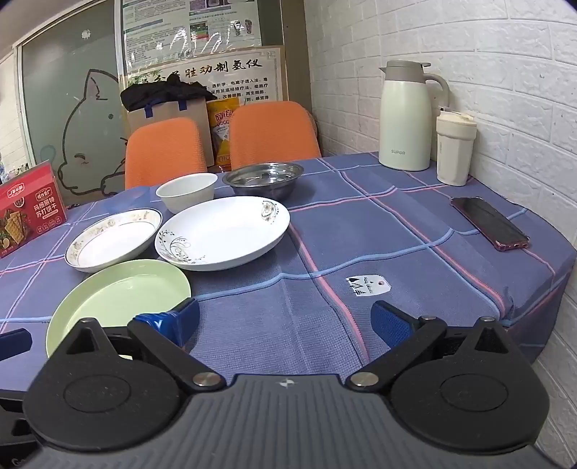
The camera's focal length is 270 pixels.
the phone at (489,224) depth (from camera)	12.7 in.
camera depth of the green plate at (118,299)	10.2 in.
farther from camera (the thermos jug at (405,116) vs the surface at (108,324))	The thermos jug at (405,116).
closer: the cream cup at (455,147) or the surface at (166,362)	The surface at (166,362).
camera-to-gold-rimmed white plate at (113,238) distance	15.2 in.
the flower-patterned white plate at (223,232) observed depth	14.7 in.
lens-to-surface at (258,12) distance	43.0 in.
depth at the surface at (352,26)	29.8 in.
